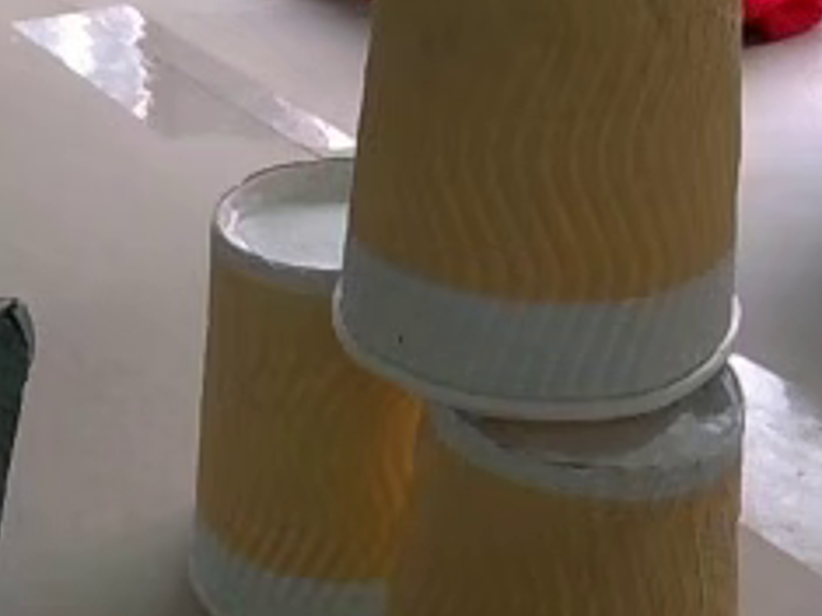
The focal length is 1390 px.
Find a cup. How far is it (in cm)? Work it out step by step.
Location: (547, 134)
Opposite edges: (366, 100), (740, 108)
Size in pixels = sqrt((740 - 366)^2 + (108 - 100)^2) = 374 px
Actual size: about 5.2 cm
Depth = focal length * actual size / size in pixels = 1390 * 5.2 / 374 = 19.3 cm
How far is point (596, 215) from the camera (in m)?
0.185
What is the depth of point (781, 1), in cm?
58.0
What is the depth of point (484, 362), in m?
0.192
